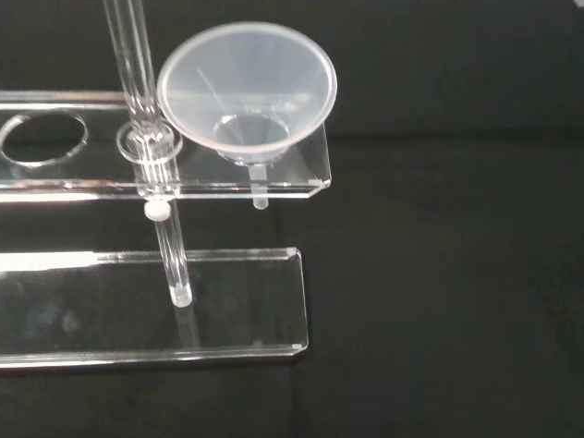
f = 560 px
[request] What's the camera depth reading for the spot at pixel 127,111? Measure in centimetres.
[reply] 32.7 centimeters
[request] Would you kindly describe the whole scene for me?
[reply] A clear plastic rack with two levels stands against a dark background. A translucent cone-shaped item with a narrow stem rests in the upper level, and a clear tube-like piece passes down through the rack beside it. Another round hole in the upper level is empty.
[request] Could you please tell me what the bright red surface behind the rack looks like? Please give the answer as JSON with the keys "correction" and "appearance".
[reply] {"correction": "The surface behind the rack is not bright red.", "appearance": "black or very dark and mostly plain"}
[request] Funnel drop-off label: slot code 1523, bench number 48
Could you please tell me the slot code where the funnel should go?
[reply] The funnel should go to slot code 1523.
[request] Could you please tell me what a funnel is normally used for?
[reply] A funnel is normally used to guide liquids or powders into a container with a narrow opening.
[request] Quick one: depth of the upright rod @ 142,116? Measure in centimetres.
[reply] 30.3 centimeters
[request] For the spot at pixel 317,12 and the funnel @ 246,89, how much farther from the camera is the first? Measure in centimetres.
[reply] 42.7 centimeters
